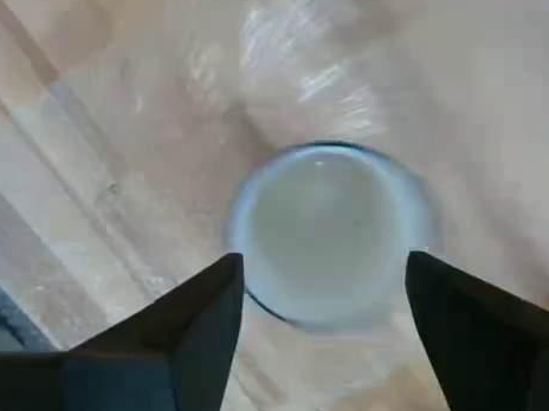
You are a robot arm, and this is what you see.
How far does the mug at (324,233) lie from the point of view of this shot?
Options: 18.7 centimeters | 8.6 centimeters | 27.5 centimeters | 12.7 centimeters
27.5 centimeters
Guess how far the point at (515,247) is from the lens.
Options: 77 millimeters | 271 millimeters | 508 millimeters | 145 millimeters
271 millimeters
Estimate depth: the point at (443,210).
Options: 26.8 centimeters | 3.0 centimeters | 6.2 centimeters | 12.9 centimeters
26.8 centimeters
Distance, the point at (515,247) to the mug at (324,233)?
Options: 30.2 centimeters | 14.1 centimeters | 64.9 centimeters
14.1 centimeters
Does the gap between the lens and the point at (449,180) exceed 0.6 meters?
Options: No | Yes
No
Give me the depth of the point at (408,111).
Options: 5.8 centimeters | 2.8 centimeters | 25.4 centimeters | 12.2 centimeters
25.4 centimeters
